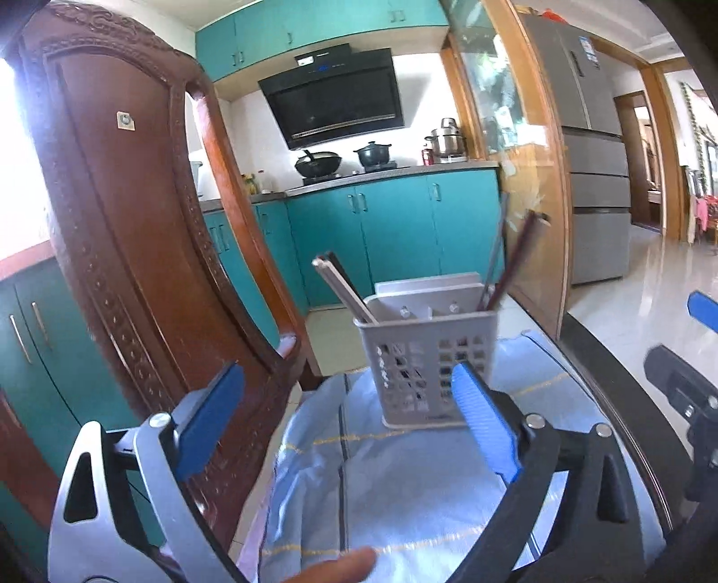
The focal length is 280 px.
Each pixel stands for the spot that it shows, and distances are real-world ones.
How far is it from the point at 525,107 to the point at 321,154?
1248mm

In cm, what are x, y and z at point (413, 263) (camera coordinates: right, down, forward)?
(39.3, -16.1, 163.5)

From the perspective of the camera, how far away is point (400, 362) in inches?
10.85

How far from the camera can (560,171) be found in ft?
2.462

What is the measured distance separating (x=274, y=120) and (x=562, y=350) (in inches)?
97.16

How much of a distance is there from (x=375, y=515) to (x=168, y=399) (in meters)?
0.217

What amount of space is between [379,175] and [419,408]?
4.667 ft

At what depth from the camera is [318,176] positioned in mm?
1709

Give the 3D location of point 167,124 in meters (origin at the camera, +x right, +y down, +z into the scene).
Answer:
(-0.211, -0.193, 0.228)

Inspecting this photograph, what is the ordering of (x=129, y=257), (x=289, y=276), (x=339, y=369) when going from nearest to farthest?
1. (x=129, y=257)
2. (x=339, y=369)
3. (x=289, y=276)

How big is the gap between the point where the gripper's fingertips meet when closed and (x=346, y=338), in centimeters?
132.0

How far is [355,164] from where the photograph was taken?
1920 millimetres

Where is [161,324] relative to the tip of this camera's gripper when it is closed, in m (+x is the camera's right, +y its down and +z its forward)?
(-0.148, -0.008, 0.051)

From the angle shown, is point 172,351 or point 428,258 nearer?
point 172,351

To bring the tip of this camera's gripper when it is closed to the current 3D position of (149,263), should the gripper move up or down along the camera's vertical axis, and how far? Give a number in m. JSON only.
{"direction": "up", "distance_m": 0.057}

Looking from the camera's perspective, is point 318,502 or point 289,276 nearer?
point 318,502

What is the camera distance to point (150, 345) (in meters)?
0.164

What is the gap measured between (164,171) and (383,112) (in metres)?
1.933

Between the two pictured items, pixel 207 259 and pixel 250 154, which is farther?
pixel 250 154

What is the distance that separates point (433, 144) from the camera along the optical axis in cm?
172.8

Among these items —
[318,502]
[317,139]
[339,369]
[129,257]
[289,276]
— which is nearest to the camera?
[129,257]

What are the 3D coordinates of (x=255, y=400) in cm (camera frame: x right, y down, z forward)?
(-10.0, 11.9, 27.0)

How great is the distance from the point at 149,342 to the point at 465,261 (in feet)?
5.492

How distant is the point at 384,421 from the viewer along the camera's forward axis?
1.078ft

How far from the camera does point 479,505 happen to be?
18.4 cm

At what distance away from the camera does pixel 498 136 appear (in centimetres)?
124.4

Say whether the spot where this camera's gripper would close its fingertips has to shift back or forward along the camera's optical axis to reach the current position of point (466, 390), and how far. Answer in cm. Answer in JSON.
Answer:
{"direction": "back", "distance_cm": 3.4}
